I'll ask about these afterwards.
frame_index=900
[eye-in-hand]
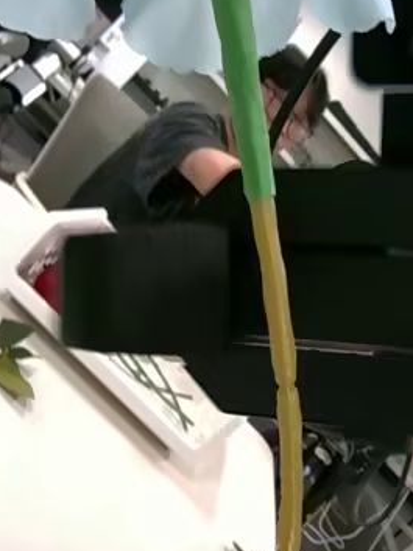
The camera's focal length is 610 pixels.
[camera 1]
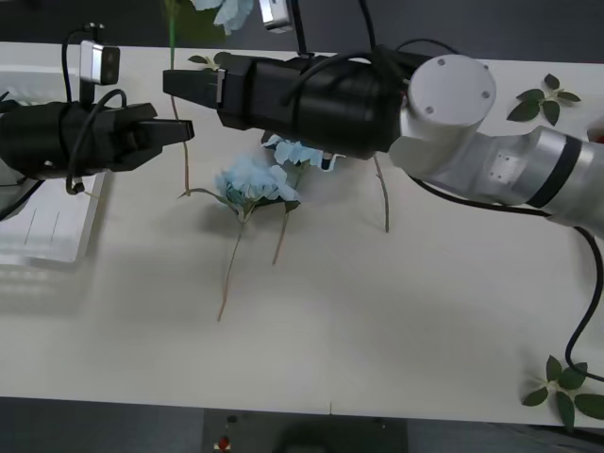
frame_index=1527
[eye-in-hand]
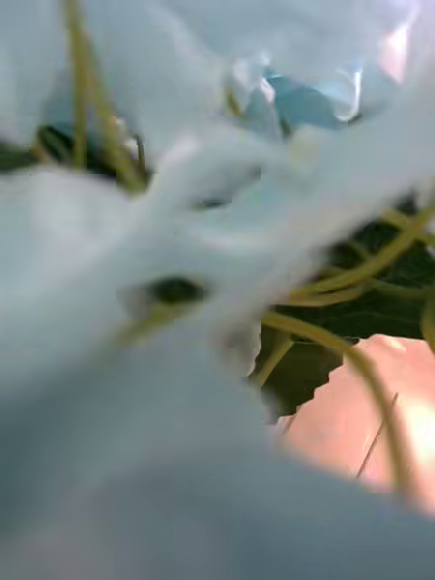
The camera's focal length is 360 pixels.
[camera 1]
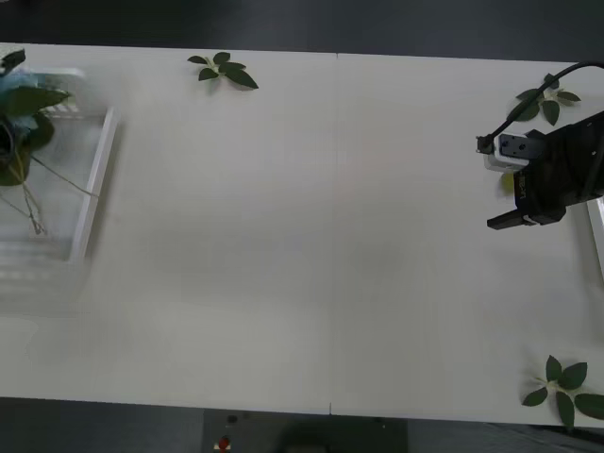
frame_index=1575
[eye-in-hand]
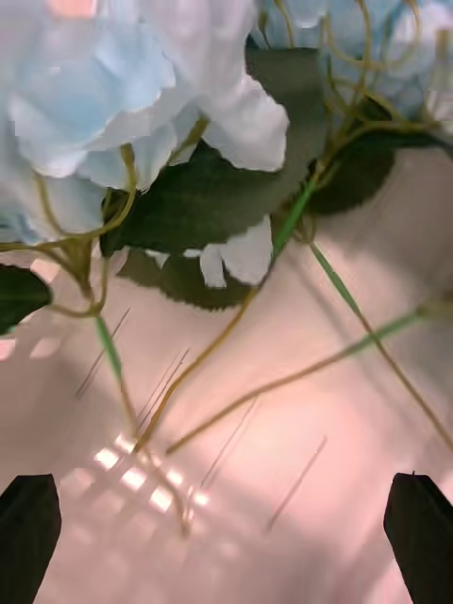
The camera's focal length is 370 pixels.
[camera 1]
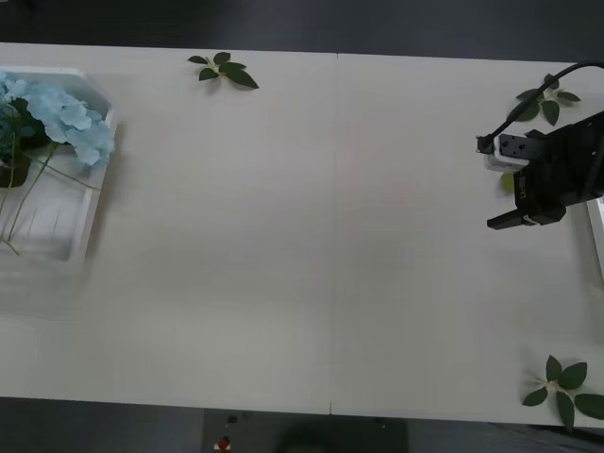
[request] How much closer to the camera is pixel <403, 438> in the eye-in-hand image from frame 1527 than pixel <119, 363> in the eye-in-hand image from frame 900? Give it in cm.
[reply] 67.5 centimetres
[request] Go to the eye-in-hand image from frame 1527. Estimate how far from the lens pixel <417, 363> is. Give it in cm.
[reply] about 22.4 centimetres
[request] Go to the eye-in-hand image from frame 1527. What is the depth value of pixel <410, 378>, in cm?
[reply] about 22.3 centimetres
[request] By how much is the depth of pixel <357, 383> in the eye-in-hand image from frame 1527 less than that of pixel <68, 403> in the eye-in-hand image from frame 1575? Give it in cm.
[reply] 3.5 centimetres
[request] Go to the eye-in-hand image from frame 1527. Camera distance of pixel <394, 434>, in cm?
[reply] about 21.1 centimetres
